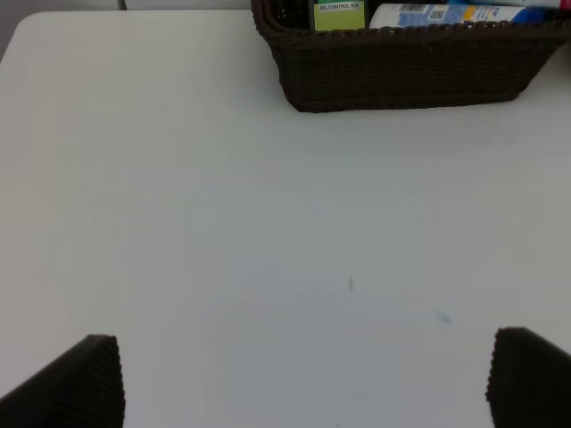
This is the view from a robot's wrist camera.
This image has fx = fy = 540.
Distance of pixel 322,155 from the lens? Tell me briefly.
542 mm.

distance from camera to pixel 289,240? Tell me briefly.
480 mm.

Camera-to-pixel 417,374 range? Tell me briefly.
Somewhere near 410 mm.

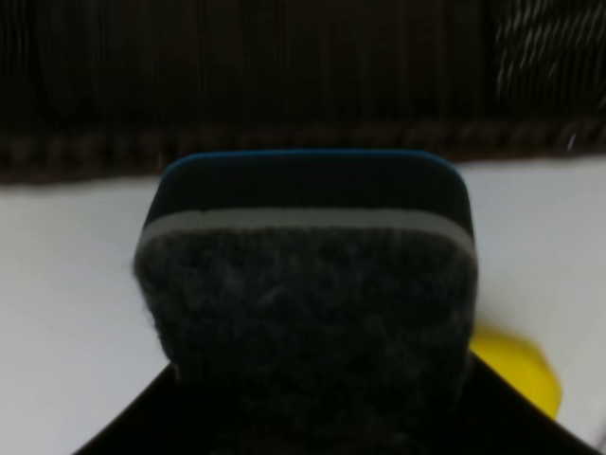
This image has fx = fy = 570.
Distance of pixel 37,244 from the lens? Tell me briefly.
280 mm.

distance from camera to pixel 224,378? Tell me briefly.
102 mm.

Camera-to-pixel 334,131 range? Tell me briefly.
Somewhere near 226 mm.

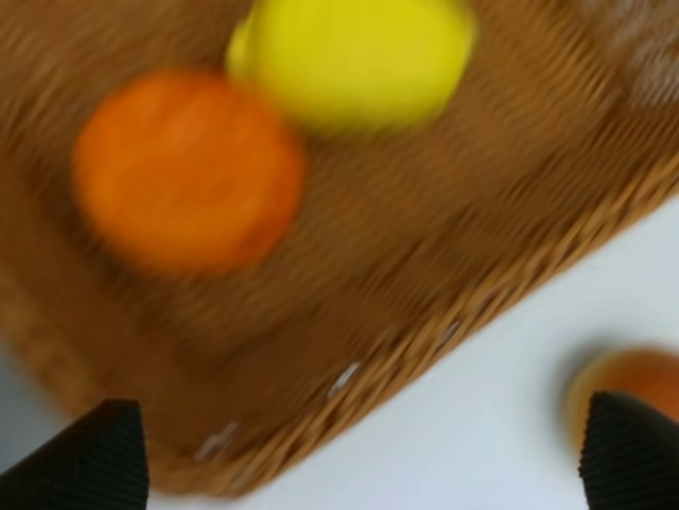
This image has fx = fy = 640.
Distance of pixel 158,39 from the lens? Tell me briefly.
285 mm.

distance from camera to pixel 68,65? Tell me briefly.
276 mm.

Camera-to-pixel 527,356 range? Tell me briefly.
Somewhere near 300 mm.

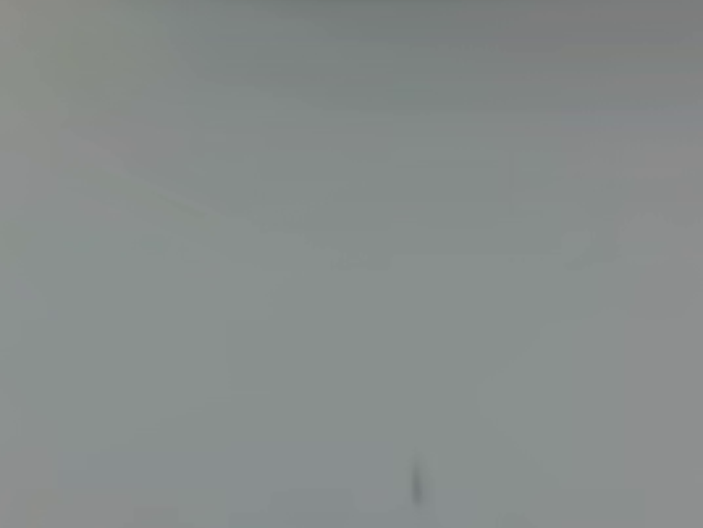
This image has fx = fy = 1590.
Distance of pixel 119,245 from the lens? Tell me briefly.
501 mm.

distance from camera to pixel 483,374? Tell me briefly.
481 mm.

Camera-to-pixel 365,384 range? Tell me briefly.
Somewhere near 475 mm.

